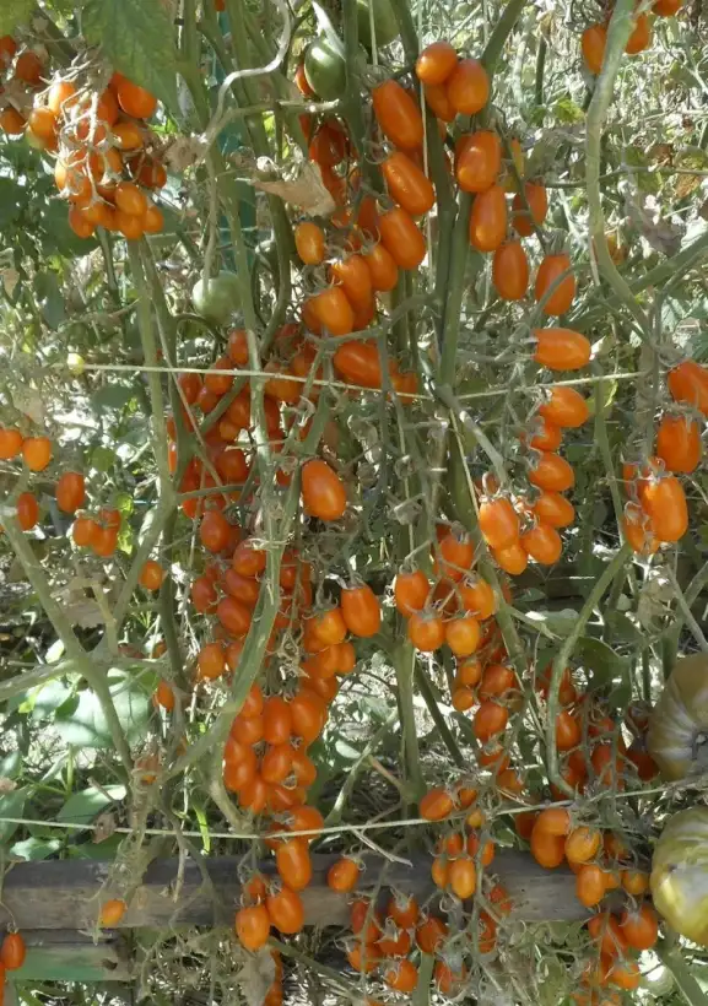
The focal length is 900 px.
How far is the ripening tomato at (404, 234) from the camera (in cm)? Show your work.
Opposite edges: (382, 212), (419, 265)
Real span ≈ 5.4 cm
Span in pixels = √((419 − 382)² + (265 − 212)²) = 65 px
Depth = focal length × real span / span in pixels = 900 × 5.4 / 65 = 74.8 cm
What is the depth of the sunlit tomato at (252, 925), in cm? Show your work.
Opposite edges: (253, 905), (253, 952)
Real span ≈ 4.8 cm
Span in pixels = 952 − 905 = 47 px
Depth = focal length × real span / span in pixels = 900 × 4.8 / 47 = 91.9 cm
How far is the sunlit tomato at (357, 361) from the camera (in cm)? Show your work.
Opposite edges: (357, 340), (357, 386)
Real span ≈ 4.2 cm
Span in pixels = 386 − 340 = 46 px
Depth = focal length × real span / span in pixels = 900 × 4.2 / 46 = 82.2 cm
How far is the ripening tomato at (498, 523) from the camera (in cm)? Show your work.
Opposite edges: (498, 497), (498, 550)
Real span ≈ 4.2 cm
Span in pixels = 550 − 497 = 53 px
Depth = focal length × real span / span in pixels = 900 × 4.2 / 53 = 71.3 cm
